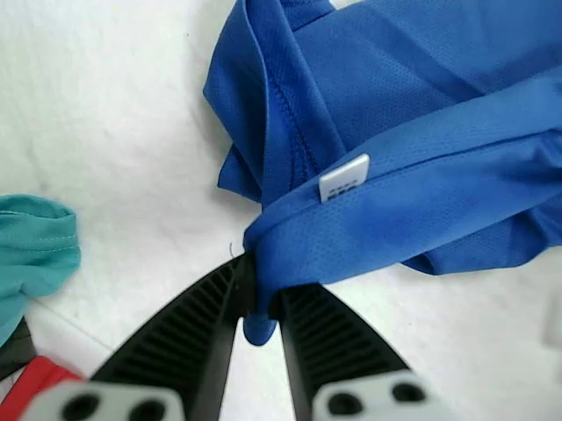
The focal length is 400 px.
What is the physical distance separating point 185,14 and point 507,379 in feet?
0.716

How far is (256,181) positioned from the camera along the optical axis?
0.162 metres

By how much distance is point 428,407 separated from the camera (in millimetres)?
71

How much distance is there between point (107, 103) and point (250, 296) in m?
0.107

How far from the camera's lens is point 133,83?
0.554ft

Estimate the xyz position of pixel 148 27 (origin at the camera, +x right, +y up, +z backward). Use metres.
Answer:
(-0.050, 0.073, -0.165)

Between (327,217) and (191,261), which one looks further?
(191,261)

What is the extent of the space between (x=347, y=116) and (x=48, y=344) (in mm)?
172

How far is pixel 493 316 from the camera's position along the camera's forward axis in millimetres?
183

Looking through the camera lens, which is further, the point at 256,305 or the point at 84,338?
the point at 84,338

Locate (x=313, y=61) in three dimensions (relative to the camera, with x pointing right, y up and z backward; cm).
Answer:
(1.7, 5.7, -15.8)

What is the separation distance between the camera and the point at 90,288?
186 mm

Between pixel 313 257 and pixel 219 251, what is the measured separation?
2.79 inches

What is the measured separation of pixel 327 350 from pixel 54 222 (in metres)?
0.136

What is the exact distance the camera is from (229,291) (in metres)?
0.110

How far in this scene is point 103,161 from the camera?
17.5 centimetres

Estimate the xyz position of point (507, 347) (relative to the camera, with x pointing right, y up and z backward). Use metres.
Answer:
(0.109, -0.066, -0.186)

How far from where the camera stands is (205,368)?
0.084 m

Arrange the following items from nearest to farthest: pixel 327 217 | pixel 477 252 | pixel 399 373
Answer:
1. pixel 399 373
2. pixel 327 217
3. pixel 477 252

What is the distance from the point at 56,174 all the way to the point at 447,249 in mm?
171

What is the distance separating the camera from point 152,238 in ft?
0.594

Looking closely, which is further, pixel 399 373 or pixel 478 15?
pixel 478 15

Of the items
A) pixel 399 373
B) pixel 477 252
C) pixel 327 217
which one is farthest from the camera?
pixel 477 252
